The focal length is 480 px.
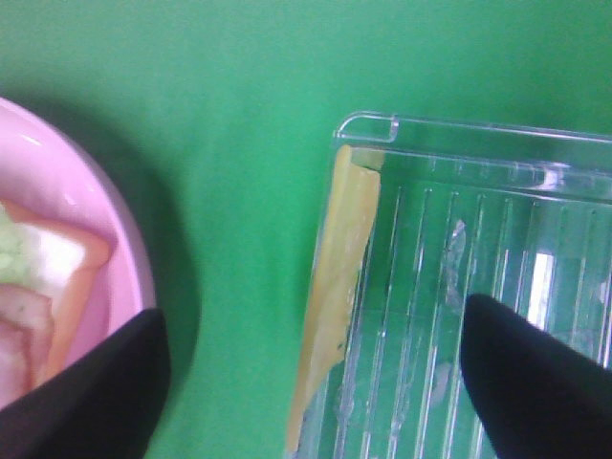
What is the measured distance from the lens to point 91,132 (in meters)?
0.237

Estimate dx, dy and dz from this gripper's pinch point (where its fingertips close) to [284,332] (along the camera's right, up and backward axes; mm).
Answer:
(-10, -24, -99)

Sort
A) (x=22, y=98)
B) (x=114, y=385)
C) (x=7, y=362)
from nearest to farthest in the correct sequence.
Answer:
1. (x=114, y=385)
2. (x=7, y=362)
3. (x=22, y=98)

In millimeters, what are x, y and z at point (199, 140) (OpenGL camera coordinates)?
(-51, 35, -229)

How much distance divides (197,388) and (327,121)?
0.138 m

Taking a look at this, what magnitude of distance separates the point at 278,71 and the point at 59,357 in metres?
0.163

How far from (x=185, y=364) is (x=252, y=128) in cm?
11.5

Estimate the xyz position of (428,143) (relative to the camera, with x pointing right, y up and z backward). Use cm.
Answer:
(5.5, 3.0, -21.3)

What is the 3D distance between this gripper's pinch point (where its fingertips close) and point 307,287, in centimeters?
9.9

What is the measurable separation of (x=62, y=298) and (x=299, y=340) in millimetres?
104

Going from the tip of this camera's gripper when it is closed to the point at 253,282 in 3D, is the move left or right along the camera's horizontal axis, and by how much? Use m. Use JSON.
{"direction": "left", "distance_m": 0.025}

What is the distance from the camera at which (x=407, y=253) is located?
212 mm

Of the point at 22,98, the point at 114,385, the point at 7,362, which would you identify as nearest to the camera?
the point at 114,385

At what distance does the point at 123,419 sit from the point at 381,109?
0.543ft

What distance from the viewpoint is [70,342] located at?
22.1 centimetres

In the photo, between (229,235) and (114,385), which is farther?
(229,235)

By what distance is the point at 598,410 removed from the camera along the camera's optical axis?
0.229 ft

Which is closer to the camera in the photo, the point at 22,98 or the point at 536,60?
the point at 536,60

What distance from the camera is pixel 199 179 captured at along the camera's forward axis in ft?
0.748

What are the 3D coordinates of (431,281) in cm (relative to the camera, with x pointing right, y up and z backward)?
(5.5, -3.0, -21.0)

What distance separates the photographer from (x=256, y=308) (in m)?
0.222

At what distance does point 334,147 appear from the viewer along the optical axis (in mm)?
211

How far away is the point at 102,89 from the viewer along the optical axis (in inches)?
9.34

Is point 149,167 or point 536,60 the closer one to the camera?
point 536,60

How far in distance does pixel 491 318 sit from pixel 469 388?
0.023 metres

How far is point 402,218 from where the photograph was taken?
21.3 centimetres

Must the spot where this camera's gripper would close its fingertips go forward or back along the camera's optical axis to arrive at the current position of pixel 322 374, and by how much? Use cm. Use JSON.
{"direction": "forward", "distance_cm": 6.2}
